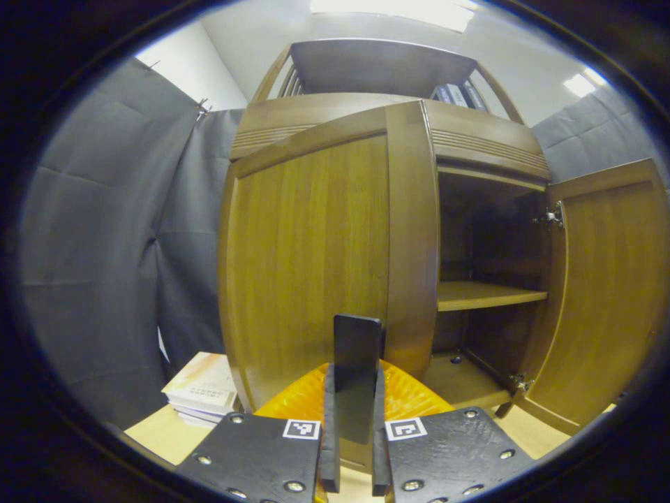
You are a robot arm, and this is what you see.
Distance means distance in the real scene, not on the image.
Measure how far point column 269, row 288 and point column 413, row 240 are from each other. 10.8 cm
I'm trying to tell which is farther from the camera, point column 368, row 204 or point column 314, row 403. Point column 368, row 204
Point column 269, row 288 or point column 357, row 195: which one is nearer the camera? Point column 357, row 195
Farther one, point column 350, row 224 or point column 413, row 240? Point column 350, row 224
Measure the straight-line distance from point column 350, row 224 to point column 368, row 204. 1.7 cm
